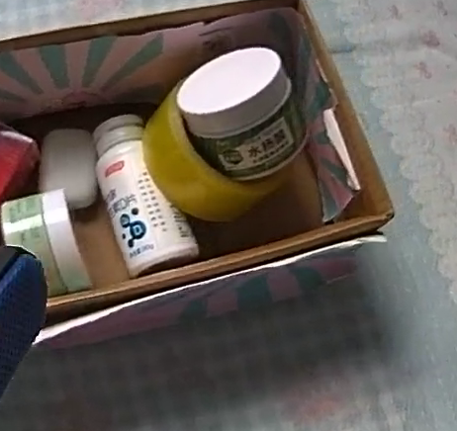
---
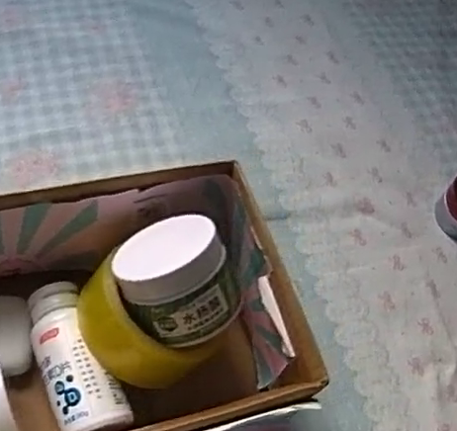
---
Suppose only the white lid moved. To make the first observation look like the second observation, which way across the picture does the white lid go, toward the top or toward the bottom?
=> toward the bottom
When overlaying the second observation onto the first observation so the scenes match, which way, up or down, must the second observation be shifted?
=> up
